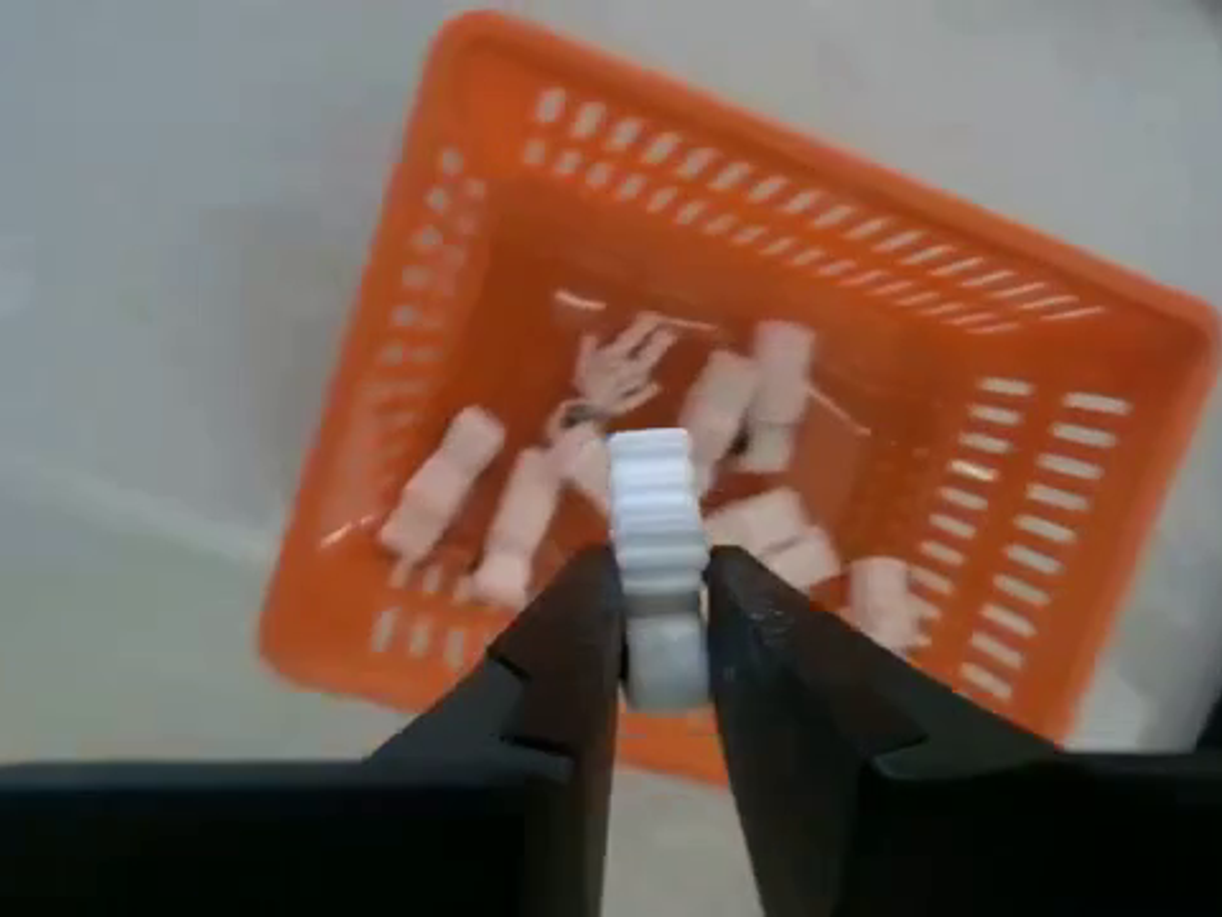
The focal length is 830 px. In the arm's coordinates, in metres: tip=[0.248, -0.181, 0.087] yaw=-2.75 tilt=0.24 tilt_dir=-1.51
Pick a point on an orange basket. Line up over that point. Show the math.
Orange basket: at (1017, 360)
Spot straight below the gripper: (681, 594)
Gap right in the image ≈ 0.092 m
Gap up in the image ≈ 0.028 m
Image right, in the arm's axes = (cos(yaw), sin(yaw)) = (cos(-2.75), sin(-2.75)) = (-0.924, -0.382)
Image up, in the arm's axes = (-sin(yaw), cos(yaw)) = (0.382, -0.924)
Move = gap right × image right + gap up × image up = 0.092 × (-0.924, -0.382) + 0.028 × (0.382, -0.924) = (-0.074, -0.061) m
Target = tip + move = (0.248, -0.181) + (-0.074, -0.061) = (0.174, -0.242) m
Length of the move = √((-0.074)² + (-0.061)²) = 0.096 m
Lined up already (within 0.02 m)? 0.096 ≥ 0.02, so no
